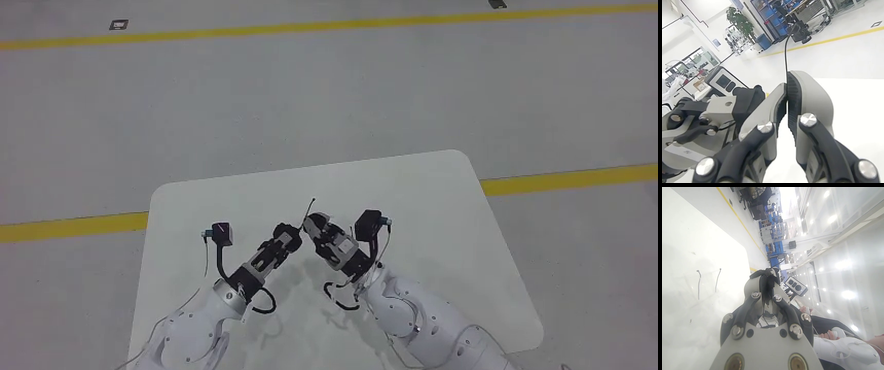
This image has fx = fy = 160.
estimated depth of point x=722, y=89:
0.26 meters
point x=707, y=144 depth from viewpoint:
0.17 meters
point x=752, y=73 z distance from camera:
4.23 meters
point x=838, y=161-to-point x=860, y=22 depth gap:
2.43 meters
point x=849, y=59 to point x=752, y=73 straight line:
2.75 meters
